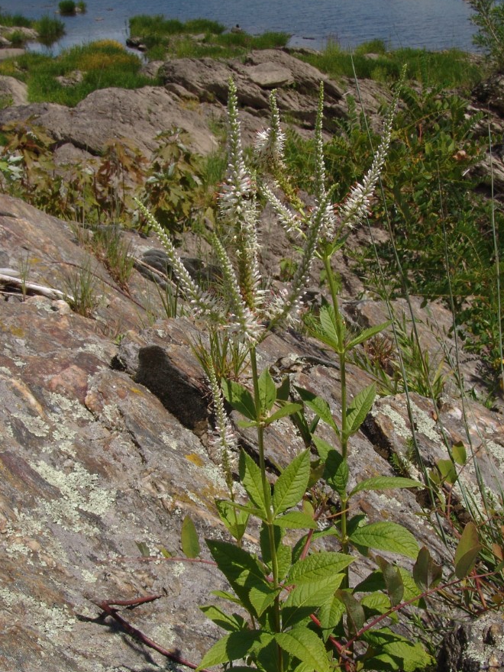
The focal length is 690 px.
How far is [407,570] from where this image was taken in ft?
7.80

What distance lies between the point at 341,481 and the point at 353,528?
0.51 feet

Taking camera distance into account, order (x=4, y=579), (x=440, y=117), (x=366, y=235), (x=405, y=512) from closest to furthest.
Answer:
(x=4, y=579), (x=405, y=512), (x=440, y=117), (x=366, y=235)

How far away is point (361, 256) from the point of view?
596 centimetres

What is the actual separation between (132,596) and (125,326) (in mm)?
2197

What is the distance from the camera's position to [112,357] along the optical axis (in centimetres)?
345

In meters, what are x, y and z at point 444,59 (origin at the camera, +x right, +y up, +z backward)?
(4.07, 5.82, -14.81)

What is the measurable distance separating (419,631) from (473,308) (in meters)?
2.79

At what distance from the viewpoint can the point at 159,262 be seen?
569cm

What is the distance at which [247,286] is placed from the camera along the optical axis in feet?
5.47

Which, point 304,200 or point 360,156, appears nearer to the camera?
point 360,156

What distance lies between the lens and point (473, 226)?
4841mm

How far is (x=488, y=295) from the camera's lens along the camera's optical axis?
461cm

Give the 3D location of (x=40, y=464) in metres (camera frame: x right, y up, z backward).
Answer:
(-0.80, -0.49, -2.60)

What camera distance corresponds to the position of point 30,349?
3.24m

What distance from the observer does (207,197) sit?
7.17 m

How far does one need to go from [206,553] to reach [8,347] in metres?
1.34

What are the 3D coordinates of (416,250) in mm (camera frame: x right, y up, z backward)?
(1335, 687, -5614)

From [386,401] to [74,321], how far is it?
1.78 meters

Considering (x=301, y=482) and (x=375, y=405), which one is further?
(x=375, y=405)

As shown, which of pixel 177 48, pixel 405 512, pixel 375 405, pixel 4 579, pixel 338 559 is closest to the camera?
pixel 338 559

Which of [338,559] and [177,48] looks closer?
[338,559]

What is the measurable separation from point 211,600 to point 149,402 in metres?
1.07
